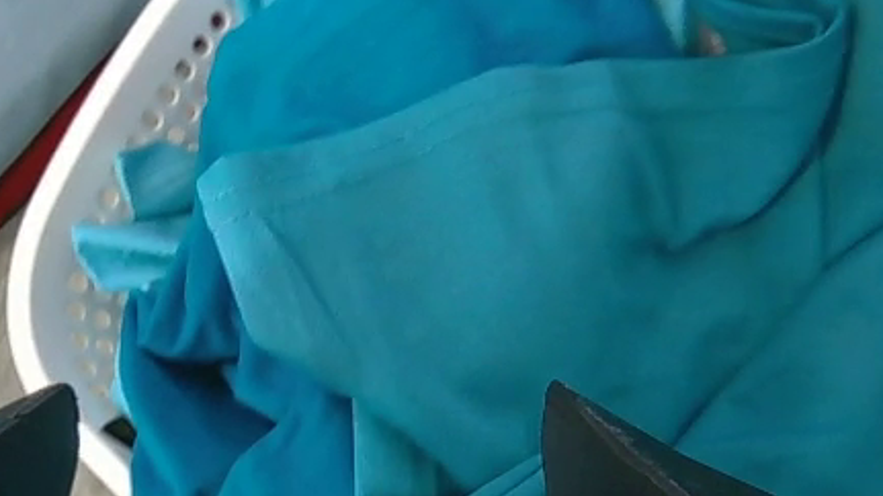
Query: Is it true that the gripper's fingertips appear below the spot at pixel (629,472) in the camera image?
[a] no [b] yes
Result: a
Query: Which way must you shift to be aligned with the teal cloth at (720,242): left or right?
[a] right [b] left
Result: a
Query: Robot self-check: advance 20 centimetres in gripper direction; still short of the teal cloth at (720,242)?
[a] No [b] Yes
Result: a
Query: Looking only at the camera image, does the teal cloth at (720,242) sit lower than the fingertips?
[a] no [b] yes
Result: a
